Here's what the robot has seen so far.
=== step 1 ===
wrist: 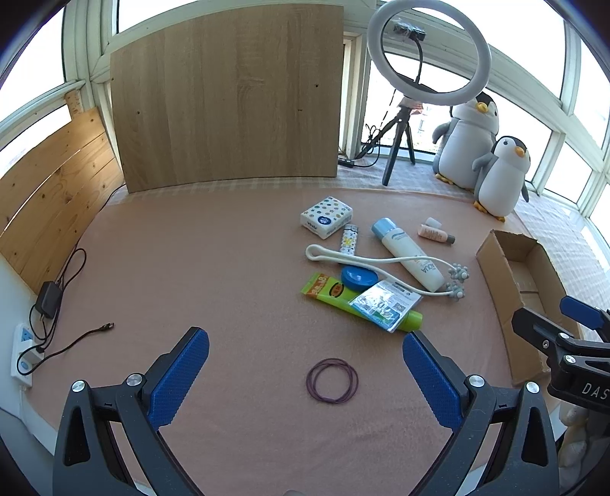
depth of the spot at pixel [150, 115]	37 centimeters
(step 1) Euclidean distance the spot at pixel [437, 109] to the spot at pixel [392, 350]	66 centimeters
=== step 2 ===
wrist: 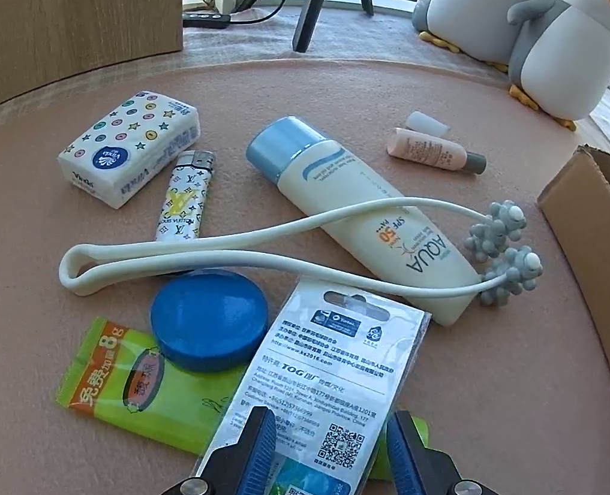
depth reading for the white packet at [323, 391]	12 centimeters
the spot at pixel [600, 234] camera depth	19 centimeters
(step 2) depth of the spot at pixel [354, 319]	14 centimeters
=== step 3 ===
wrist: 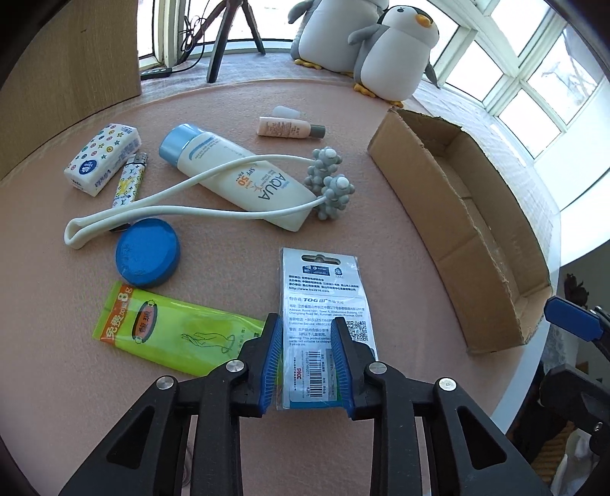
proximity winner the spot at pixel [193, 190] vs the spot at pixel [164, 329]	the spot at pixel [164, 329]
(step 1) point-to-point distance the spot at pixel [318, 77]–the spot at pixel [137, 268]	49 centimeters
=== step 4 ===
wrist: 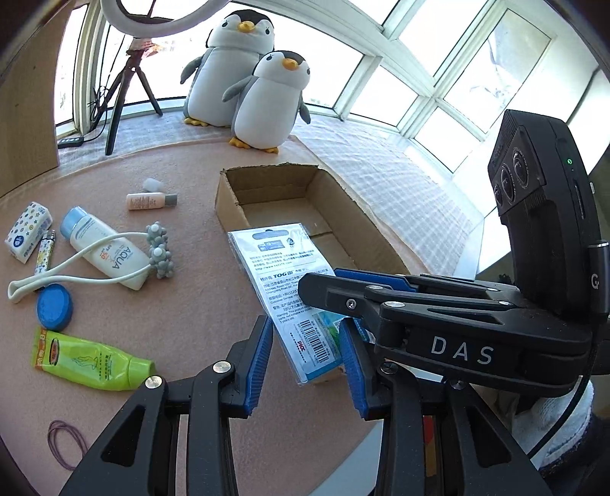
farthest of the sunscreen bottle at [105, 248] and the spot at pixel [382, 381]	the sunscreen bottle at [105, 248]
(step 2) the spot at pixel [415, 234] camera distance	18 centimeters
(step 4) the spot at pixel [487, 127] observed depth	94 centimeters
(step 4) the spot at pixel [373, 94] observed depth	91 centimeters
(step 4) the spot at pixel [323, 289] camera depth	12 centimeters
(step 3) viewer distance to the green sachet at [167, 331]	12 centimeters
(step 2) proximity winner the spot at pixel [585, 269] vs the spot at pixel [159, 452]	the spot at pixel [159, 452]
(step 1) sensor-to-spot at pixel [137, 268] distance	33 centimeters
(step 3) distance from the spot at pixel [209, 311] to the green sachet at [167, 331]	3 centimeters
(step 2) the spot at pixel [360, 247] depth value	18 centimeters
